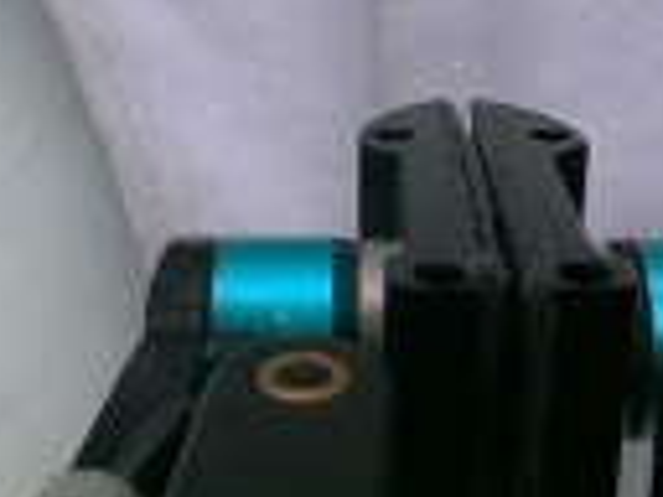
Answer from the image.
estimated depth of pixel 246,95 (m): 0.149
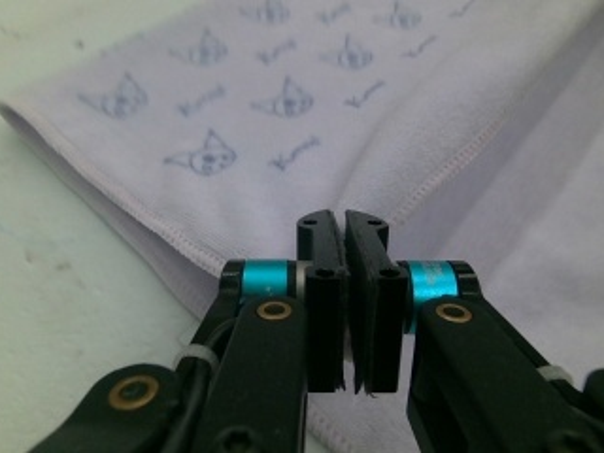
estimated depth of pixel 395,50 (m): 0.231
